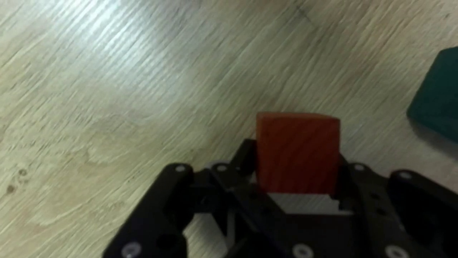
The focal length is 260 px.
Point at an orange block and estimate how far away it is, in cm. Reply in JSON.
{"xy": [298, 154], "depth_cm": 13.1}
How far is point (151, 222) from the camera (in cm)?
8.8
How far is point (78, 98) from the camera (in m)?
0.149
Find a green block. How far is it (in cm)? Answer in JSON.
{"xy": [438, 96], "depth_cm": 16.1}
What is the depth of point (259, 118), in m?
0.142
